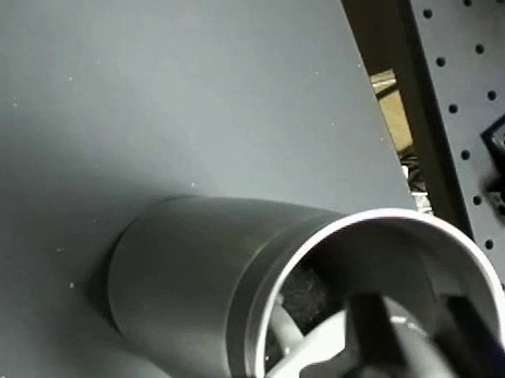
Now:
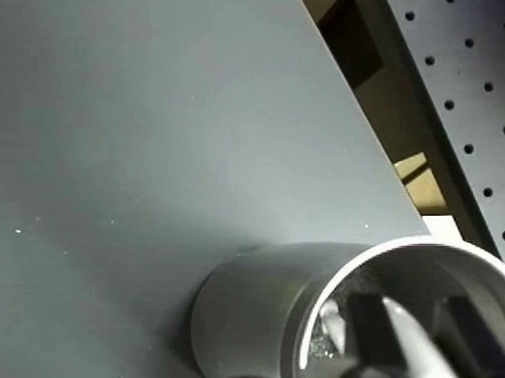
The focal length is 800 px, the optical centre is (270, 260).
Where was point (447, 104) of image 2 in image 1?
[426, 12]
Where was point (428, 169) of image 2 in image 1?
[396, 87]
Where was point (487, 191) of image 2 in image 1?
[452, 107]
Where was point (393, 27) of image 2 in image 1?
out of view
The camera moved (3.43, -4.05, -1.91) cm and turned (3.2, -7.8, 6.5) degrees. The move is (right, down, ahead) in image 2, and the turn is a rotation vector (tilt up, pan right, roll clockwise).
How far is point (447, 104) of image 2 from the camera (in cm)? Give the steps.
Same point in image 1: (426, 12)
Lens distortion: small
Without the rotation = (426, 12) rotated by (-3.2, 7.8, -6.5) degrees = (511, 30)
Parallax in y = 30 - 104 = -74 px
Pixels from centre = 30 - 260 = -230 px
Depth = (focal length * move down - pixels from centre * move ahead) / parallax = (800 * (-4.05) - (-230) * (-1.91)) / (-74) = (-3240 - 439.3) / (-74) = -3679.3 / (-74) = 49.7 cm
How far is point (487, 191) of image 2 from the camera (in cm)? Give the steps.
Same point in image 1: (452, 107)
Lens distortion: small
Without the rotation = (452, 107) rotated by (-3.2, 7.8, -6.5) degrees = (551, 121)
Parallax in y = 121 - 191 = -70 px
Pixels from centre = 121 - 260 = -139 px
Depth = (focal length * move down - pixels from centre * move ahead) / parallax = (800 * (-4.05) - (-139) * (-1.91)) / (-70) = (-3240 - 265.49) / (-70) = -3505.49 / (-70) = 50.1 cm
